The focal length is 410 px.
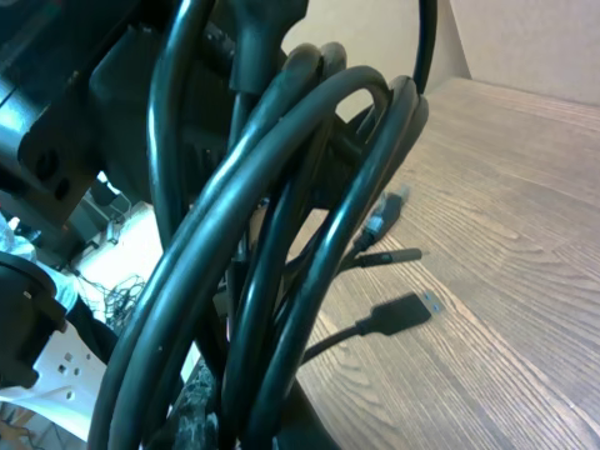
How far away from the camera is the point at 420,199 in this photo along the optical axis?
74.1cm

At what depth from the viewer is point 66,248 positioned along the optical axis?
12.091ft

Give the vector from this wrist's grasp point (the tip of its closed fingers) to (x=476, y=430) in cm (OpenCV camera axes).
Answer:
(19.5, 18.3, 35.3)

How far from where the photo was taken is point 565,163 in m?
0.641

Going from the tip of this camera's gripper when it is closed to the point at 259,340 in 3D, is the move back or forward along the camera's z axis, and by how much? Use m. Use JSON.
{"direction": "back", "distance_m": 0.018}

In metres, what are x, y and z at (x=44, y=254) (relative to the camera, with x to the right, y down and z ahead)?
(-2.391, 0.275, 3.554)

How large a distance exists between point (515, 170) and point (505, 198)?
6.0 cm

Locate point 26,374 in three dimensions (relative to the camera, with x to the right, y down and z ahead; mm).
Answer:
(-191, 105, 264)

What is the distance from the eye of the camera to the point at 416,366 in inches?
20.78

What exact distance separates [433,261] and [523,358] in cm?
18.6

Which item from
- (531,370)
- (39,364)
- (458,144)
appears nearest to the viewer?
(39,364)

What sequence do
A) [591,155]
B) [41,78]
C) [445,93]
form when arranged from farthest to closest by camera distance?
[445,93]
[591,155]
[41,78]

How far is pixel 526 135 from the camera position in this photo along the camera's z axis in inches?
28.39

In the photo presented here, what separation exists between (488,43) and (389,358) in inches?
25.11

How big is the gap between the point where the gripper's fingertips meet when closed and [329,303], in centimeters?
59.0

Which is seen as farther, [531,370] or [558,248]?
[558,248]

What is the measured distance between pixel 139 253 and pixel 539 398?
3240mm

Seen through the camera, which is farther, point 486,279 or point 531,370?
point 486,279

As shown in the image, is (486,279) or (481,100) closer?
(486,279)

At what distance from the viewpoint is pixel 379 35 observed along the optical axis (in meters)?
0.895

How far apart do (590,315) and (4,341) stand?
0.563 m

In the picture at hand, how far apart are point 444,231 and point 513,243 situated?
0.333ft

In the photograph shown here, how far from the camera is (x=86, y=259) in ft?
12.348

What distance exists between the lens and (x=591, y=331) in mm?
465

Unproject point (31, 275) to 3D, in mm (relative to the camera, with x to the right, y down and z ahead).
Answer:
(-203, 38, 287)

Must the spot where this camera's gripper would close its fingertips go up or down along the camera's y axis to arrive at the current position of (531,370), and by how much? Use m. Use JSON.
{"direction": "down", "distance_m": 0.123}

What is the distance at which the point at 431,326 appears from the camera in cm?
55.8
